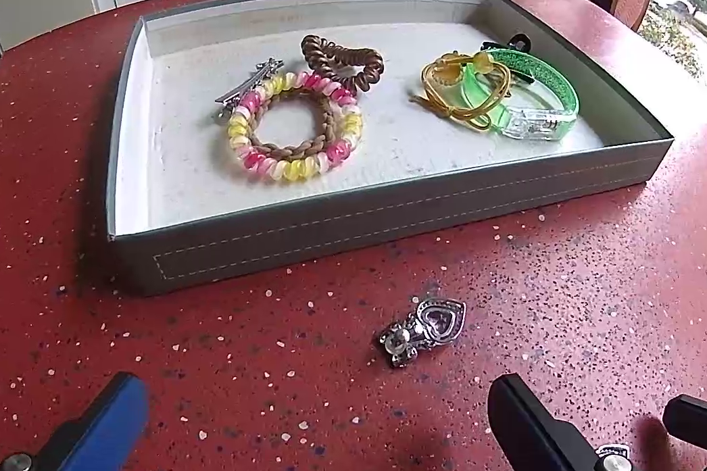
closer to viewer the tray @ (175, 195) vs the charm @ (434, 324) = charm
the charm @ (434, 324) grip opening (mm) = 15
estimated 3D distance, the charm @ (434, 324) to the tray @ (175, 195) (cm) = 12.4
